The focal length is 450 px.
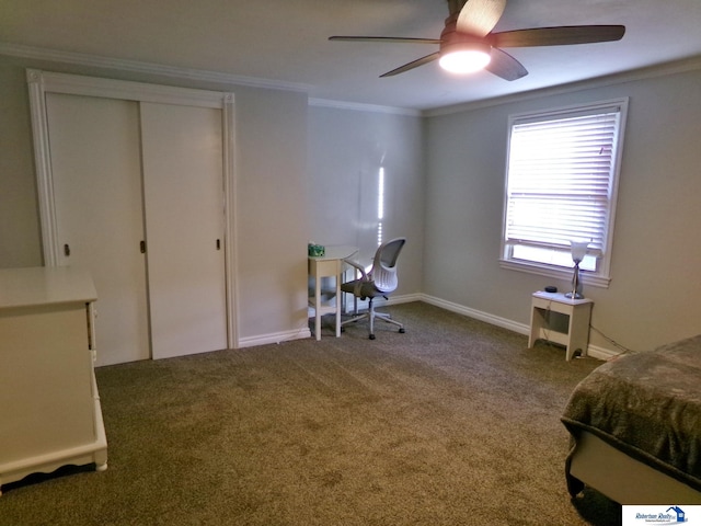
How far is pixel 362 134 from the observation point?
200 inches

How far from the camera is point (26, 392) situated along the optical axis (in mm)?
2105

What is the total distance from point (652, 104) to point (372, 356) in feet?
9.76

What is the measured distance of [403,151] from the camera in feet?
17.9

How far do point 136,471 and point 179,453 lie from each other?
9.1 inches

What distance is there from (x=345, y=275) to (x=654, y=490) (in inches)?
145

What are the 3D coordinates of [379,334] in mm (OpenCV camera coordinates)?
(291, 720, 4512)

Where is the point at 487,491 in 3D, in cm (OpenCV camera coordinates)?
(66, 110, 216)

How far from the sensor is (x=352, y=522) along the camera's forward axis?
1955 millimetres

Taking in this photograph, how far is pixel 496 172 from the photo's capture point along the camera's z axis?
15.6 feet

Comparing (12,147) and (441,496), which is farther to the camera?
(12,147)

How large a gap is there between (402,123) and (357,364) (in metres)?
3.06

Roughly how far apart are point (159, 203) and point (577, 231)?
3.62m

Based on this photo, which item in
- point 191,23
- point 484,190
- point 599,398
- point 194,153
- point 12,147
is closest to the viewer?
point 599,398

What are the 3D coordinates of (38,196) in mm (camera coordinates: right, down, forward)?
(-2245, -477, 3236)

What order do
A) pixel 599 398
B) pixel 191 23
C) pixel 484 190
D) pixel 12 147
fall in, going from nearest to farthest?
pixel 599 398 → pixel 191 23 → pixel 12 147 → pixel 484 190

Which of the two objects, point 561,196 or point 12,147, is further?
point 561,196

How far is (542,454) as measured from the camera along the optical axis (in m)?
2.47

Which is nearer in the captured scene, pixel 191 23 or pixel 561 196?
pixel 191 23

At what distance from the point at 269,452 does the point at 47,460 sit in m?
1.07

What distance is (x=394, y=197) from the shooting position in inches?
216

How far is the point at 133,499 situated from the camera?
209 cm

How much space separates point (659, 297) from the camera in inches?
138
